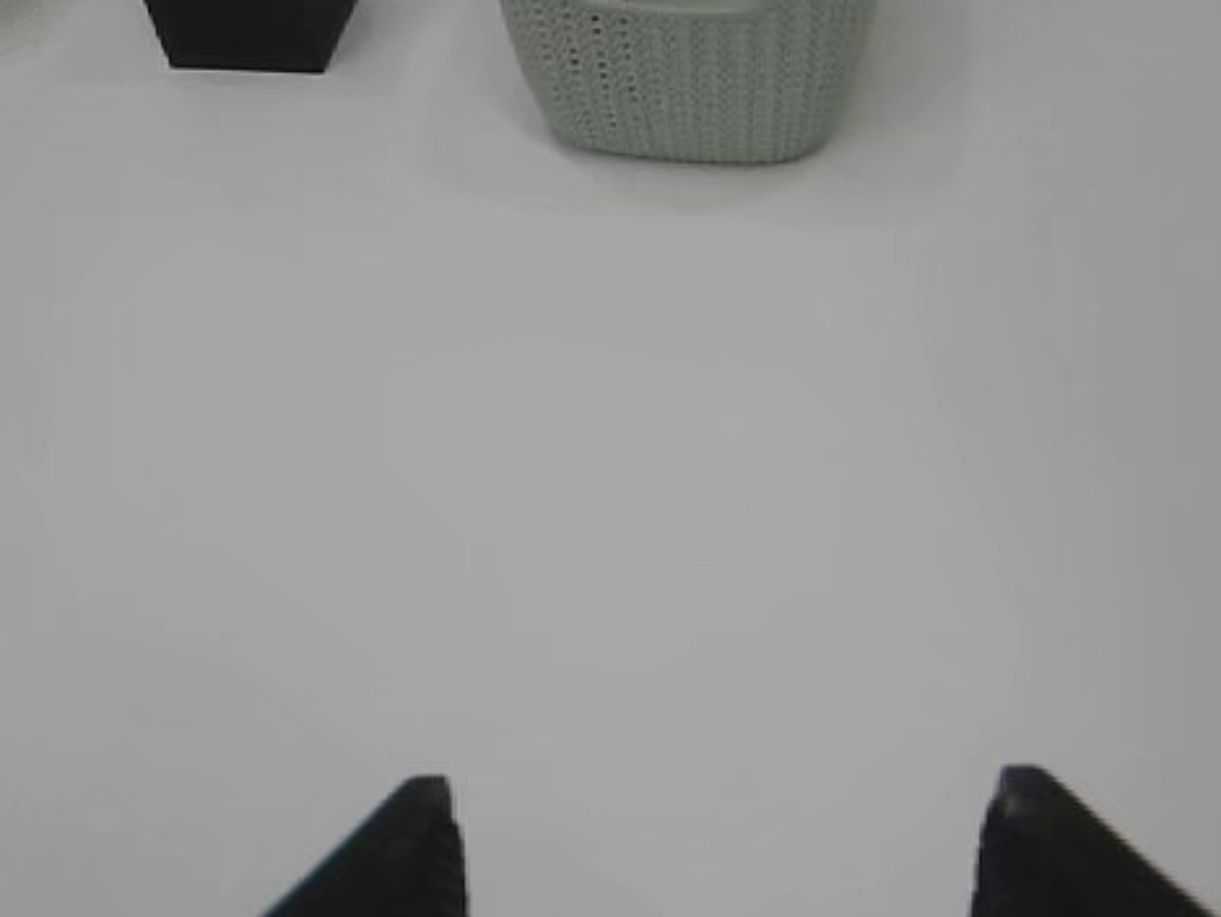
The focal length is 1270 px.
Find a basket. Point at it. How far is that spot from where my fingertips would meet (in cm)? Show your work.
Where the fingertips would meet: pixel (712, 806), depth ~ 12.1 cm
Basket: pixel (723, 63), depth ~ 48.2 cm
Ahead = object depth - fingertip depth = 48.2 - 12.1 = 36.1 cm
Right of the fingertips ~ 0.1 cm
Down from the fingertips ~ -20.5 cm
Distance = sqrt(ahead**2 + right**2 + down**2) = sqrt(36.1**2 + 0.1**2 + (-20.5)**2) = 41.5 cm
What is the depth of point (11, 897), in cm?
34.4
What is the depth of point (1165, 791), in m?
0.36
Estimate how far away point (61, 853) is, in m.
0.35
